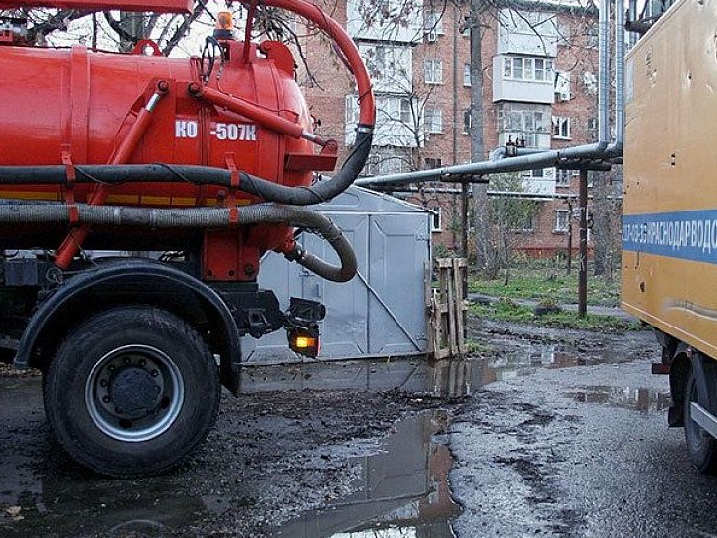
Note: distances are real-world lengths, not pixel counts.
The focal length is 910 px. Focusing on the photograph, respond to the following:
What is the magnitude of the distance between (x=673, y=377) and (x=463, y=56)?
126ft

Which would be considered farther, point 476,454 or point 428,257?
point 428,257

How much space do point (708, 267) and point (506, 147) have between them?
13.0m

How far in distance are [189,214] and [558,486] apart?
3.22 meters

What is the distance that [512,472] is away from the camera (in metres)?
6.64

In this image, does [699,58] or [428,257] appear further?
[428,257]

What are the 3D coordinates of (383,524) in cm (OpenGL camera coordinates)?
(15, -155, -556)

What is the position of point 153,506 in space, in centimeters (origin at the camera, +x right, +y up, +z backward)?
(-129, -150, -589)

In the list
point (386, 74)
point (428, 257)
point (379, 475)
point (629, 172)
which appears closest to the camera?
point (379, 475)

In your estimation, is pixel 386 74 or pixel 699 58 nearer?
pixel 699 58

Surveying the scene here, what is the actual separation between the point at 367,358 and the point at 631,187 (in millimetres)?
5315

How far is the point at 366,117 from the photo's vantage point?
6.91 m

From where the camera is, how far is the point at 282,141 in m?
6.78

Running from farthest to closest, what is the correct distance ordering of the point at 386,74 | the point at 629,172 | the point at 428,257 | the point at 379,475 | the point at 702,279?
1. the point at 386,74
2. the point at 428,257
3. the point at 629,172
4. the point at 379,475
5. the point at 702,279

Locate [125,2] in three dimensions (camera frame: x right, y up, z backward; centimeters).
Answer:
(-173, 198, -681)

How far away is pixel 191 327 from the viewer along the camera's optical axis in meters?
6.56

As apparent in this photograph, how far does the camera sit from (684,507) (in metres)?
5.79

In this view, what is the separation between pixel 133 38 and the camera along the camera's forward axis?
41.6 feet

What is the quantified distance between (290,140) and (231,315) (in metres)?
1.36

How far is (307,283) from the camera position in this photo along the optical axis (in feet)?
39.4

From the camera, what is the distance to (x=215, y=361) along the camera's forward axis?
258 inches

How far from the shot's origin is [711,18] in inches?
219

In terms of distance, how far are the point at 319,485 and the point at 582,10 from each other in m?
11.6
